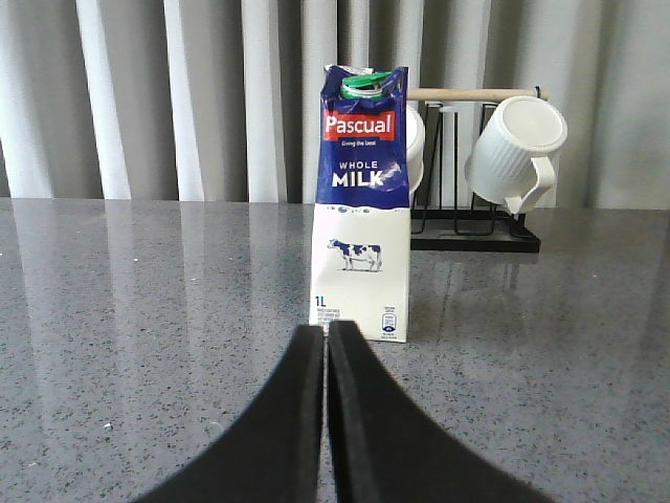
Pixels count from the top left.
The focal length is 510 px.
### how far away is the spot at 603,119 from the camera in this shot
77.0cm

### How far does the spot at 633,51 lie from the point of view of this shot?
72.0cm

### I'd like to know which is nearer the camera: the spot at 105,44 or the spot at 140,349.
the spot at 140,349

